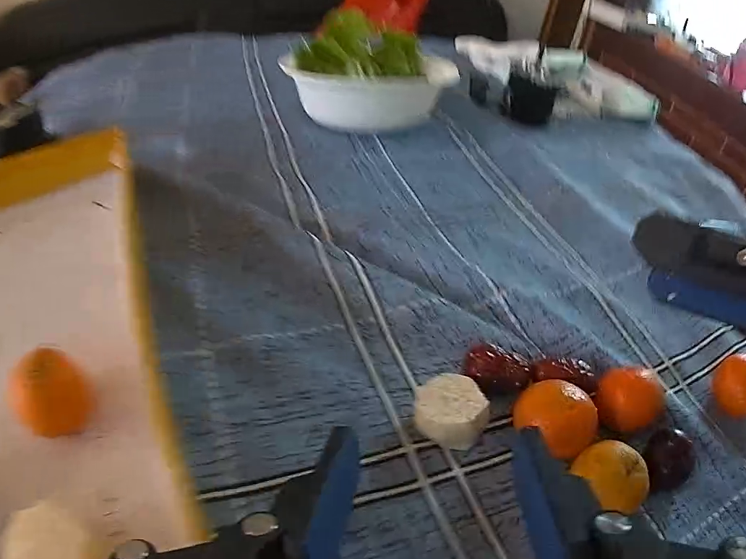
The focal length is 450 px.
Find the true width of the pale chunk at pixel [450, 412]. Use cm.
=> 3.1
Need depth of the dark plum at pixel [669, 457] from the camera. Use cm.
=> 16.9
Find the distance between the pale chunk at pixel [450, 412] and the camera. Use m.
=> 0.171
